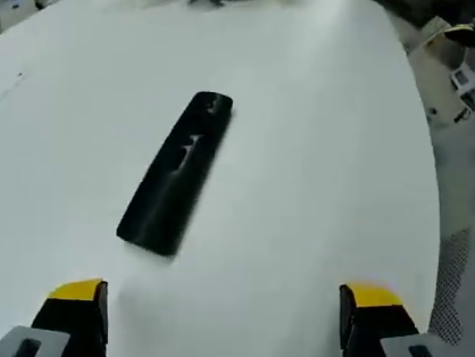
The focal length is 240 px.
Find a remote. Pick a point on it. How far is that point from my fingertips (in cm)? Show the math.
Where the fingertips would meet: pixel (222, 255), depth ≈ 12.4 cm
Remote: pixel (175, 172), depth ≈ 17.7 cm
Ahead = object depth - fingertip depth = 17.7 - 12.4 = 5.3 cm
Right of the fingertips ≈ -3.6 cm
Down from the fingertips ≈ -4.3 cm
Total distance = √(ahead² + right² + down²) = √(5.3² + (-3.6)² + (-4.3)²) = 7.7 cm
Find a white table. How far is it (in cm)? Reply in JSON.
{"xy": [328, 135], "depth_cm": 23.3}
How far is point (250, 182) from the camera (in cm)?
19.4
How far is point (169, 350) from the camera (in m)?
0.115
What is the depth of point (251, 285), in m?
0.146
